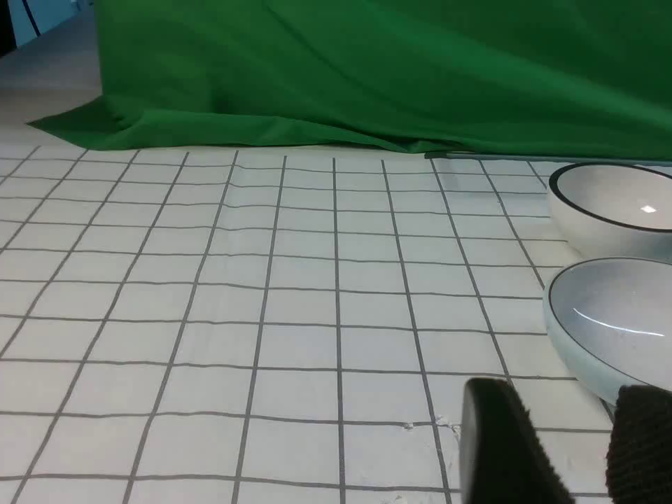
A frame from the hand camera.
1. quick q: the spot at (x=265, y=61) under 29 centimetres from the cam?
nope
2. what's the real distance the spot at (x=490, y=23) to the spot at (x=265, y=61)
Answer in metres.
0.213 metres
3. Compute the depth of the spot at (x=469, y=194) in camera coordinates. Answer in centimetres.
55.9 centimetres
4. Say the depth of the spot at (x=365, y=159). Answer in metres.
0.614 metres
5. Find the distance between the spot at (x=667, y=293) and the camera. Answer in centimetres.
39.4 centimetres
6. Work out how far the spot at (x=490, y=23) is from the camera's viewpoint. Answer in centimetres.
58.8 centimetres
